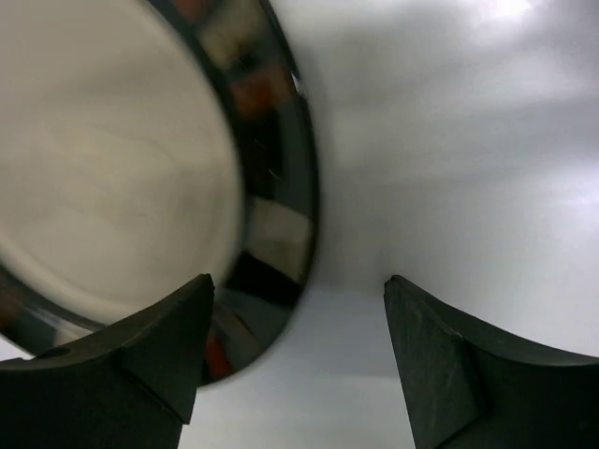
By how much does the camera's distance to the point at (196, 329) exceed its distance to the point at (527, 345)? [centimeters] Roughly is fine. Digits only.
4
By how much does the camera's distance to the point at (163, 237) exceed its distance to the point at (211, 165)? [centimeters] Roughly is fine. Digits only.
2
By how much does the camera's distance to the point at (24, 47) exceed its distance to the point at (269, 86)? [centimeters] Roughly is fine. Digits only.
3
